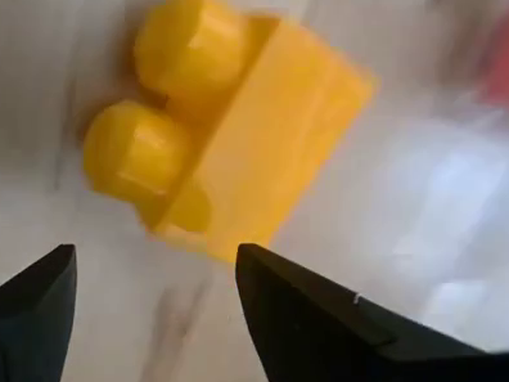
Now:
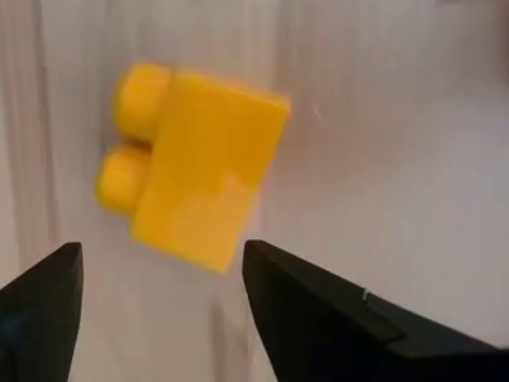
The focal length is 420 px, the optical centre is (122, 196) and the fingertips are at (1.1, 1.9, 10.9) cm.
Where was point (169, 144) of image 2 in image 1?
[243, 118]
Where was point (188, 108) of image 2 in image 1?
[283, 72]
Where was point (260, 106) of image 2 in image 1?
[354, 83]
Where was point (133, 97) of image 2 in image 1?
[204, 43]
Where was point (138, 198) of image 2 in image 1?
[177, 184]
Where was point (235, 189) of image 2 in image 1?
[293, 180]
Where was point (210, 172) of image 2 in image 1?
[275, 159]
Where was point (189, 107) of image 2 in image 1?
[285, 71]
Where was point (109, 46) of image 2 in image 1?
out of view
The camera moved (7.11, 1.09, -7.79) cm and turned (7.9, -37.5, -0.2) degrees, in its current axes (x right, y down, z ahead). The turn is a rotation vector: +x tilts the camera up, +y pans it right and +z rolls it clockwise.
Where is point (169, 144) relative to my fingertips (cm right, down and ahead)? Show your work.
Same point in image 1: (243, 118)
Lens distortion: small
With the camera's turn undone = (243, 118) rotated by (-7.9, 37.5, 0.2) degrees = (682, 152)
Shift in x = 682 - 169 = 513 px
Pixels from centre = 682 - 122 = 560 px
Depth = (focal length * move right - pixels from centre * move ahead) / shift = (420 * 7.11 - 560 * (-7.79)) / 513 = (2986.2 - (-4362.4)) / 513 = 7348.6 / 513 = 14.3 cm
Right of the camera = (x - centre x) * depth / focal length = (169 - 122) * 14.3 / 420 = 1.6 cm
Down from the camera = (y - centre y) * depth / focal length = (144 - 196) * 14.3 / 420 = -1.8 cm
From the fingertips = (right, down, depth) - fingertips = (1.6, -1.8, 14.3) - (1.1, 1.9, 10.9) = (0.5, -3.7, 3.4) cm
Between the fingers? no
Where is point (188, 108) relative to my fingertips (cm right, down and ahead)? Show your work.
Same point in image 1: (283, 72)
Lens distortion: small
With the camera's turn undone = (283, 72) rotated by (-7.9, 37.5, 0.2) degrees = (781, 68)
Shift in x = 781 - 188 = 593 px
Pixels from centre = 781 - 122 = 659 px
Depth = (focal length * move right - pixels from centre * move ahead) / shift = (420 * 7.11 - 659 * (-7.79)) / 593 = (2986.2 - (-5133.61)) / 593 = 8119.81 / 593 = 13.7 cm
Right of the camera = (x - centre x) * depth / focal length = (188 - 122) * 13.7 / 420 = 2.2 cm
Down from the camera = (y - centre y) * depth / focal length = (108 - 196) * 13.7 / 420 = -2.9 cm
From the fingertips = (right, down, depth) - fingertips = (2.2, -2.9, 13.7) - (1.1, 1.9, 10.9) = (1.1, -4.8, 2.8) cm
Between the fingers? no
